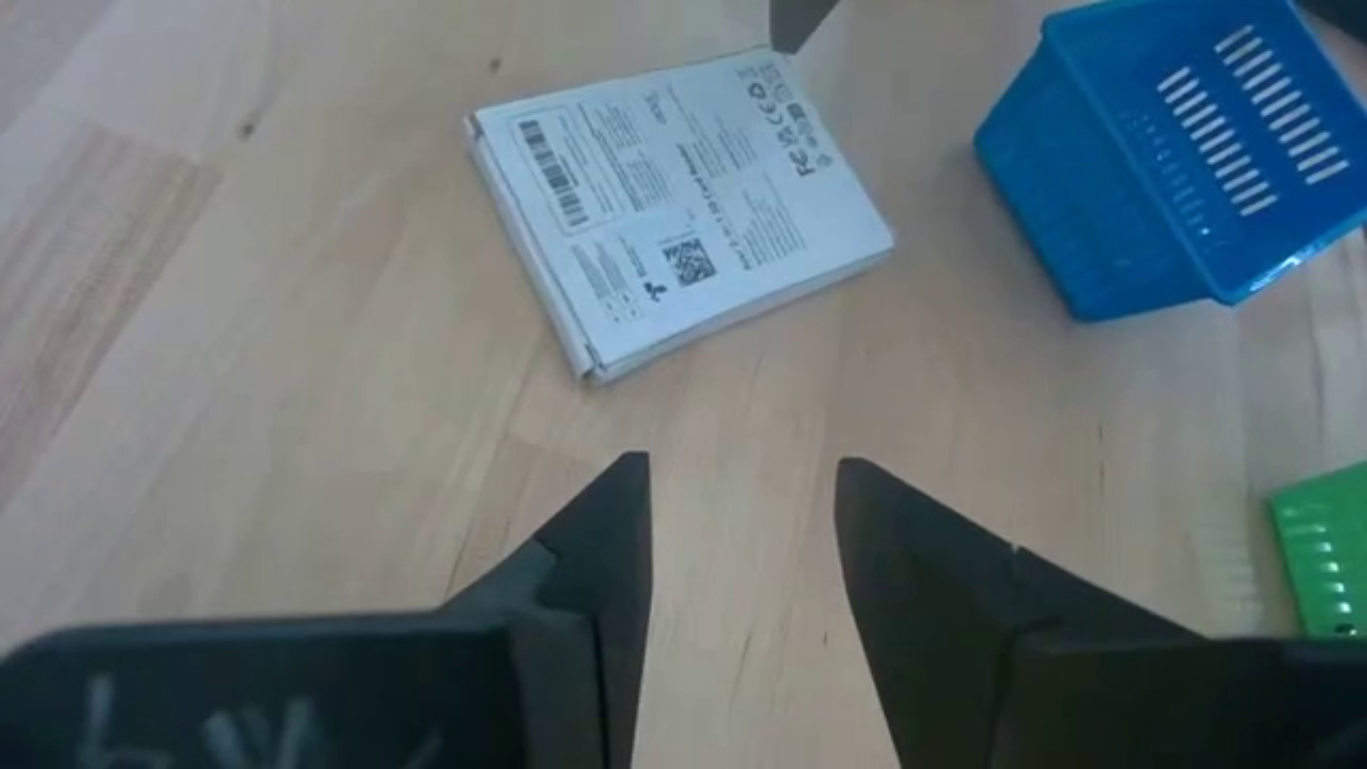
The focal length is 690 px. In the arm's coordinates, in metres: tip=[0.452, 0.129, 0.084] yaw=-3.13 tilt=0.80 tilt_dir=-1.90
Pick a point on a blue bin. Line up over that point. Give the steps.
Blue bin: at (1165, 148)
Spot straight below the gripper: (614, 565)
Gap right in the picture ~ 0.254 m
Gap up in the picture ~ 0.200 m
Picture right, in the arm's axes = (cos(yaw), sin(yaw)) = (cos(-3.13), sin(-3.13)) = (-1.000, -0.012)
Picture up, in the arm's axes = (-sin(yaw), cos(yaw)) = (0.012, -1.000)
Move = gap right * picture right + gap up * picture up = 0.254 * (-1.000, -0.012) + 0.200 * (0.012, -1.000) = (-0.252, -0.203) m
Target = tip + move = (0.452, 0.129) + (-0.252, -0.203) = (0.200, -0.074) m
Length of the move = sqrt((-0.252)**2 + (-0.203)**2) = 0.324 m
Lined up before the move (within 0.02 m)? 0.324 >= 0.02, so no
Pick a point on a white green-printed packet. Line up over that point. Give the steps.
White green-printed packet: at (682, 210)
Spot straight below the gripper: (614, 565)
Gap right in the picture ~ 0.012 m
Gap up in the picture ~ 0.105 m
Picture right, in the arm's axes = (cos(yaw), sin(yaw)) = (cos(-3.13), sin(-3.13)) = (-1.000, -0.012)
Picture up, in the arm's axes = (-sin(yaw), cos(yaw)) = (0.012, -1.000)
Move = gap right * picture right + gap up * picture up = 0.012 * (-1.000, -0.012) + 0.105 * (0.012, -1.000) = (-0.011, -0.105) m
Target = tip + move = (0.452, 0.129) + (-0.011, -0.105) = (0.441, 0.024) m
Length of the move = sqrt((-0.011)**2 + (-0.105)**2) = 0.106 m
Lined up before the move (within 0.02 m)? 0.106 >= 0.02, so no
